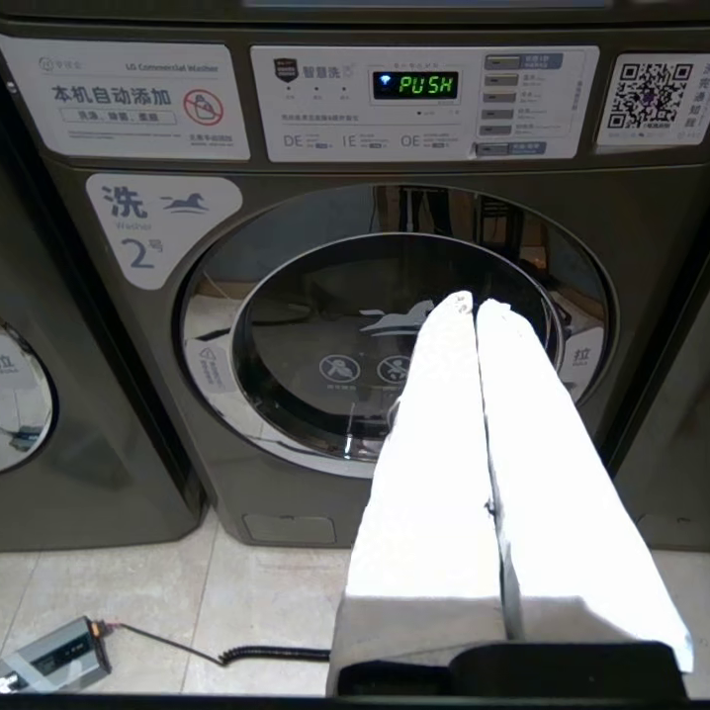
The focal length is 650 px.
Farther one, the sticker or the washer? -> washer
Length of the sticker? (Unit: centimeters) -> 18.2
